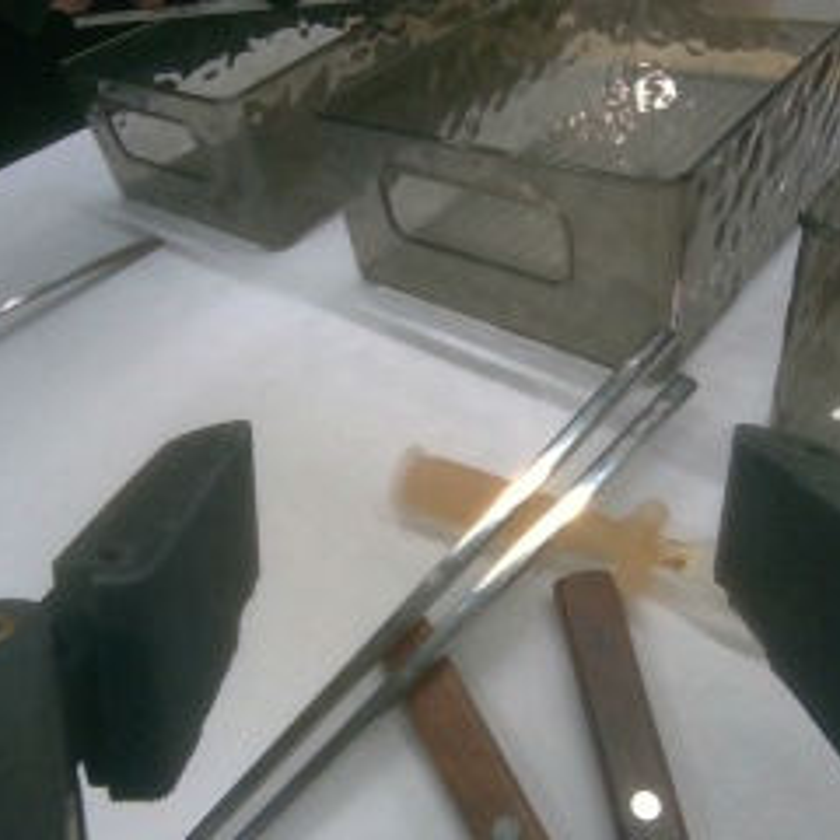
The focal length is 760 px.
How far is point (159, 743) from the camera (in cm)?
6.9
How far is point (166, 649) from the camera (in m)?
0.068
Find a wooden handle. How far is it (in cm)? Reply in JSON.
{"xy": [596, 635], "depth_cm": 19.0}
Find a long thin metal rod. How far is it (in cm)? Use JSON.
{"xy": [659, 341], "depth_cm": 23.8}
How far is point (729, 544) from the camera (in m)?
0.101
